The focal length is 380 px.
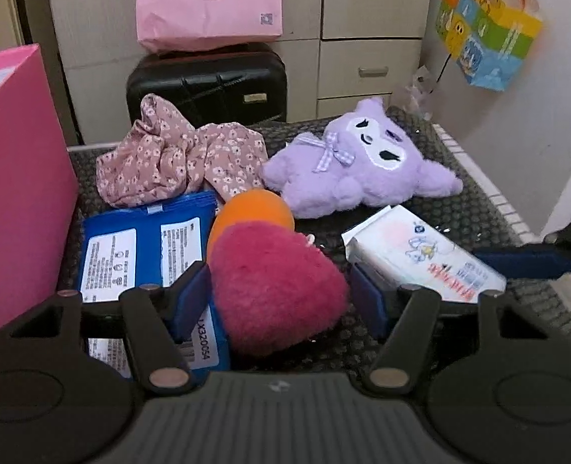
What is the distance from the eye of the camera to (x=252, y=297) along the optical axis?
0.142 m

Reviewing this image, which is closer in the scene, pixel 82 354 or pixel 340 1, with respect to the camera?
pixel 82 354

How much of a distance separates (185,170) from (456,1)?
79.9 centimetres

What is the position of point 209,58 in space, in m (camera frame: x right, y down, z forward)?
(-0.165, -0.372, 0.736)

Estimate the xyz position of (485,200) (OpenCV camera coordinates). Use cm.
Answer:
(14.9, -1.9, 25.1)

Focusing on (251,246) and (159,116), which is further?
(159,116)

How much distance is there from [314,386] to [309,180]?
6.44 inches

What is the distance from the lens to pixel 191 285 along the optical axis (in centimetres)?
12.5

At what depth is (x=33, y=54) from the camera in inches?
6.15

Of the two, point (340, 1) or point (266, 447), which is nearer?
point (266, 447)

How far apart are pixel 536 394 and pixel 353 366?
0.118 m

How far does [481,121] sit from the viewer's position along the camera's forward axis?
32.88 inches

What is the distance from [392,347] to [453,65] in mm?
1044

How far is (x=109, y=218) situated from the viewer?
20.7cm

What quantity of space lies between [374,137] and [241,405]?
0.667 ft

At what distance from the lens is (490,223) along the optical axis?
0.234 meters

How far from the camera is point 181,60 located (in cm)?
73.3

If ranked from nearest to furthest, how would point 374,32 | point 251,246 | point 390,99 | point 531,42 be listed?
point 251,246 < point 531,42 < point 374,32 < point 390,99

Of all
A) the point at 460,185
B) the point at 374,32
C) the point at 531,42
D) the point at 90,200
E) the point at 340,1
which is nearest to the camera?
the point at 460,185

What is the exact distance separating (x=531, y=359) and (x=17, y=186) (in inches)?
7.94

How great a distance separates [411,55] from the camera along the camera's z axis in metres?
1.025

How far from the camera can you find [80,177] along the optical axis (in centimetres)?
25.4

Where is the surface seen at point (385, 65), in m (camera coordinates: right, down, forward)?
(0.309, -0.497, 1.031)
